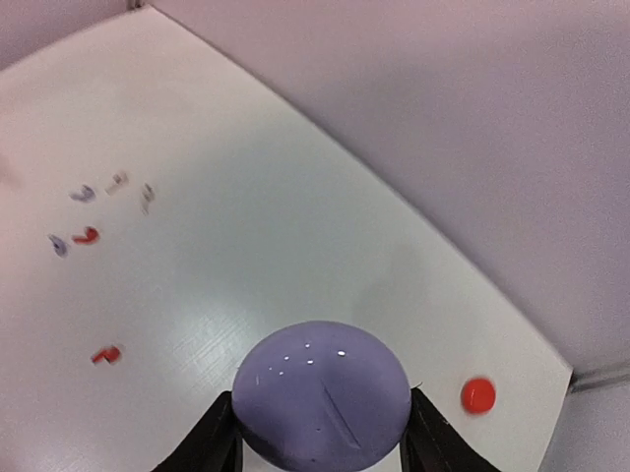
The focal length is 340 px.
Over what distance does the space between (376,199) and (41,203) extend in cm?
44.2

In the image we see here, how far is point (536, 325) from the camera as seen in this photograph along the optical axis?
437mm

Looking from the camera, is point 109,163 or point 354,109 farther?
point 354,109

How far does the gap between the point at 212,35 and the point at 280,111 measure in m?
0.223

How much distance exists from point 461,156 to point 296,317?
0.272m

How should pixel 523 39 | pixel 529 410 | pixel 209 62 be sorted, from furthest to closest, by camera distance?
pixel 209 62 → pixel 529 410 → pixel 523 39

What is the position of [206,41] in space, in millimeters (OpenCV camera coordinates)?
(-207, -362, 536)

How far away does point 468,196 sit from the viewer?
0.407m

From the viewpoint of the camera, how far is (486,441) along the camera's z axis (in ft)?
1.076

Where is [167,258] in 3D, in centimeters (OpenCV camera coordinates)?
(-16.0, 2.5, 33.7)

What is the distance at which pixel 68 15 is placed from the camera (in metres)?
0.463

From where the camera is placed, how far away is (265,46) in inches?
18.28

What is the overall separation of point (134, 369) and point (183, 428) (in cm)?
7.4

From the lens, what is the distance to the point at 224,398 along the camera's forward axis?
85 millimetres

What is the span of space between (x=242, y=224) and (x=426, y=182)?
0.251m

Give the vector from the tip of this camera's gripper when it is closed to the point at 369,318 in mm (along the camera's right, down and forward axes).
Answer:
(59, 41, 276)

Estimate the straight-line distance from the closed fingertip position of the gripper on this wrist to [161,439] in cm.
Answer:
25.6

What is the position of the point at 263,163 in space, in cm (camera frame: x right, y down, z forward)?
(-6.9, -9.3, 42.8)

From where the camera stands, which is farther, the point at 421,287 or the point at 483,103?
the point at 421,287

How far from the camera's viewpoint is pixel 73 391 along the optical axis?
0.796ft

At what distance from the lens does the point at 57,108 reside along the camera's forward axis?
1.250 feet

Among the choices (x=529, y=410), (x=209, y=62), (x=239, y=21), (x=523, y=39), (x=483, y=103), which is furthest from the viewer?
(x=209, y=62)

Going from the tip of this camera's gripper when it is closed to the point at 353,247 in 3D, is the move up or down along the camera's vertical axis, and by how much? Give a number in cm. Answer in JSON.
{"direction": "up", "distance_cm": 3.8}

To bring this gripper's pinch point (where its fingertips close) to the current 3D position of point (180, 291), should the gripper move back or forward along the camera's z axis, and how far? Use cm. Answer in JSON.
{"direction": "forward", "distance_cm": 23.1}

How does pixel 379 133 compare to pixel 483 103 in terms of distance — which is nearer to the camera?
pixel 483 103

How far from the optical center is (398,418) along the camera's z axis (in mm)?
77

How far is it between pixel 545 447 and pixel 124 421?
1.771ft
